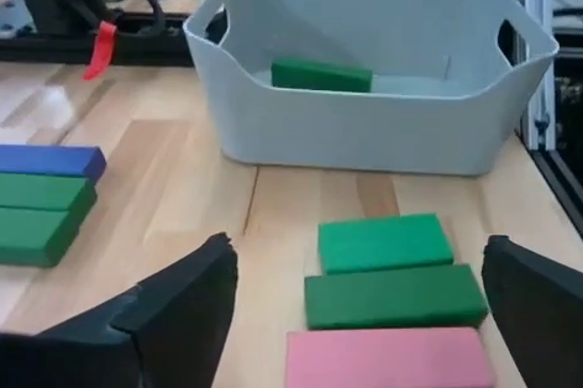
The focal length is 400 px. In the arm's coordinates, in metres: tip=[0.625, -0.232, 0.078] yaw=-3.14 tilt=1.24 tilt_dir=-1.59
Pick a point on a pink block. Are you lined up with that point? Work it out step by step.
Pink block: pixel (390, 362)
Going straight down, the gripper lands at: (342, 360)
Gap right in the image ~ 0.018 m
Gap up in the image ~ -0.001 m
Image right, in the arm's axes = (cos(yaw), sin(yaw)) = (cos(-3.14), sin(-3.14)) = (-1.000, -0.002)
Image up, in the arm's axes = (-sin(yaw), cos(yaw)) = (0.002, -1.000)
Move = gap right * image right + gap up * image up = 0.018 * (-1.000, -0.002) + (-0.001) * (0.002, -1.000) = (-0.018, 0.001) m
Goal = tip + move = (0.625, -0.232) + (-0.018, 0.001) = (0.607, -0.231) m
Distance to move = sqrt((-0.018)**2 + 0.001**2) = 0.018 m
Lined up (within 0.02 m)? 0.018 < 0.02, so yes
